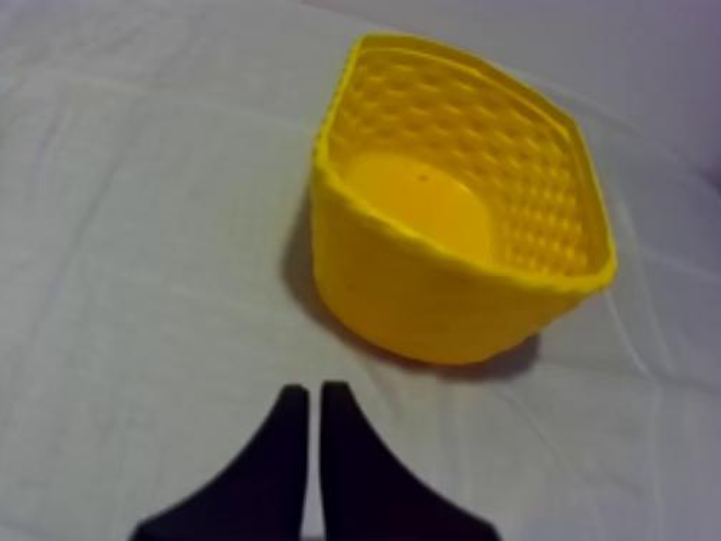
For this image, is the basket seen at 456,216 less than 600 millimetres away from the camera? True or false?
true
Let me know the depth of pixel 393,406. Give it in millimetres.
309
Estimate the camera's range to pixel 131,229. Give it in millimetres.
324
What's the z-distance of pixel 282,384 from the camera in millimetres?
293
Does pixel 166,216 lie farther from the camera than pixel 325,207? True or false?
true
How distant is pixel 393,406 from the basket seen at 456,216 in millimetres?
174
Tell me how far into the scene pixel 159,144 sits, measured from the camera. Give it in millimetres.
378
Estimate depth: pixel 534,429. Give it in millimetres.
332
